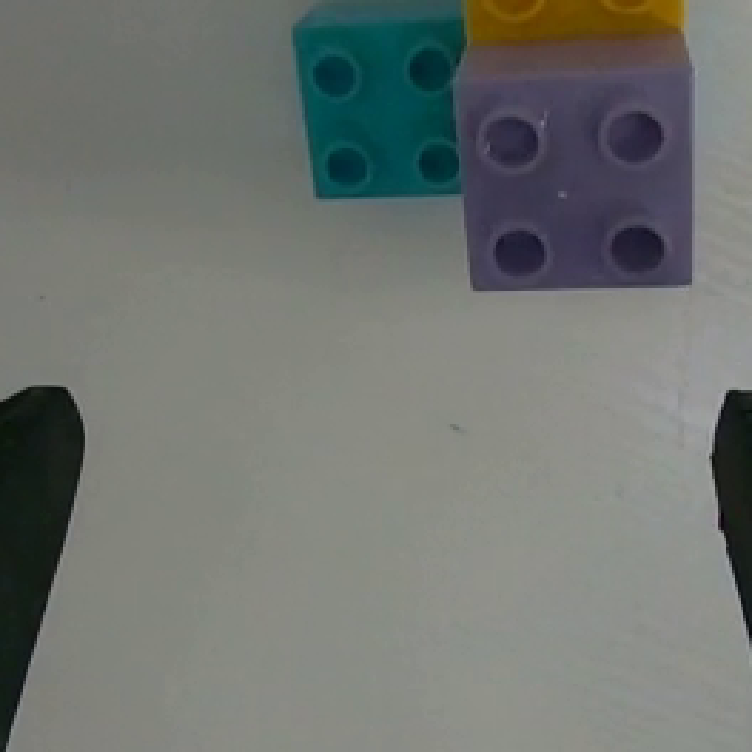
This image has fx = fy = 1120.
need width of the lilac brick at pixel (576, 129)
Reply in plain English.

Around 31 millimetres across.

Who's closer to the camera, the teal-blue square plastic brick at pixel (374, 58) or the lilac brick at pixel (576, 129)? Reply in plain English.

I'd say the lilac brick.

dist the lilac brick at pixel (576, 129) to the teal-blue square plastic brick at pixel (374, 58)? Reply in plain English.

Close to 47 millimetres.

